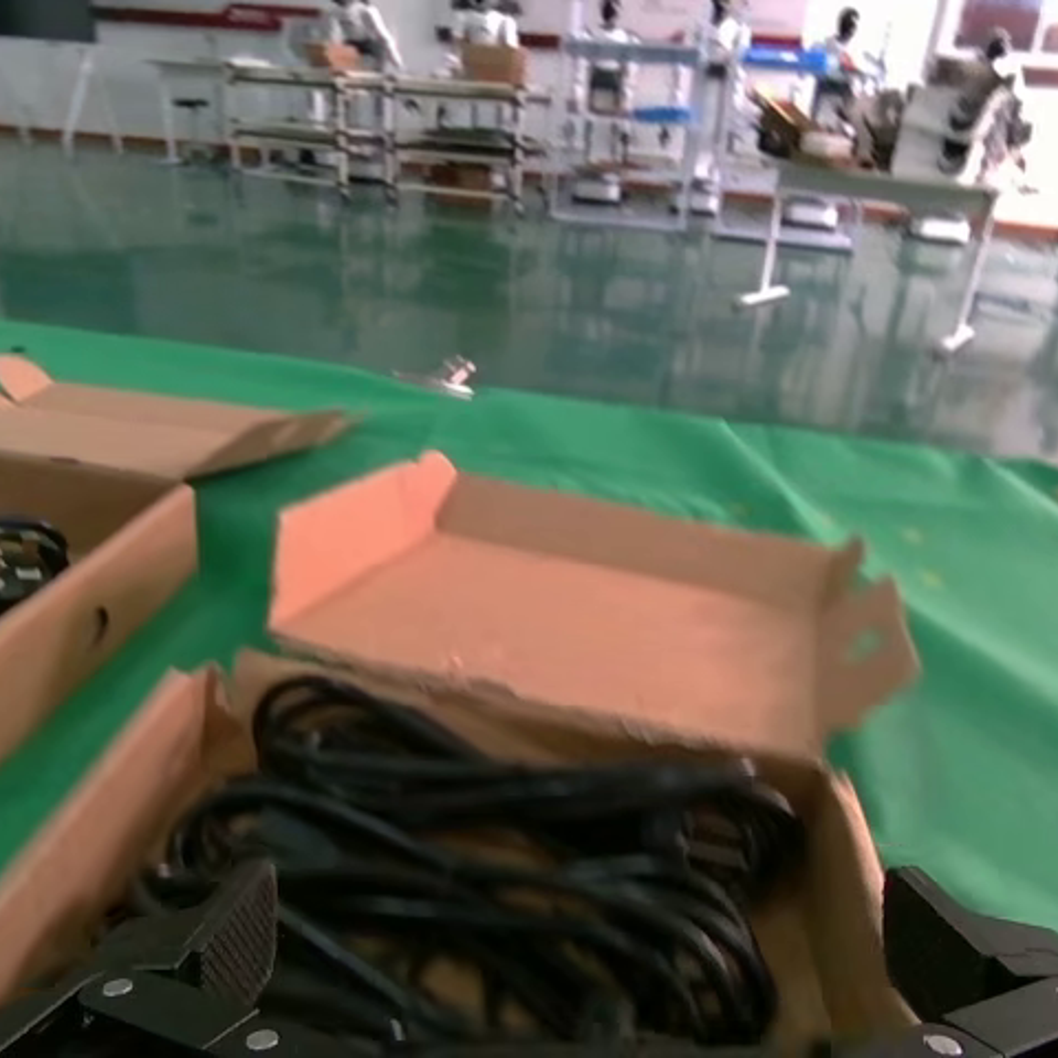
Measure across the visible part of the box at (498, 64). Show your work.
Real size ~ 43.4 cm
Endpoints: (462, 60), (528, 68)
Size in the image = sqrt((528 - 462)**2 + (68 - 60)**2) = 66 px
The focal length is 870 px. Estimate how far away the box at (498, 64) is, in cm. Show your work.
Distance from the camera = focal length * real size / size in the image = 870 * 43.4 / 66 = 572.1 cm
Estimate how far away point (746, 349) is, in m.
3.576
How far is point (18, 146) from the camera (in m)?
6.012
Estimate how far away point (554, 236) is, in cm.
513.4
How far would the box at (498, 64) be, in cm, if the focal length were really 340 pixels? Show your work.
Distance from the camera = focal length * real size / size in the image = 340 * 43.4 / 66 = 223.6 cm
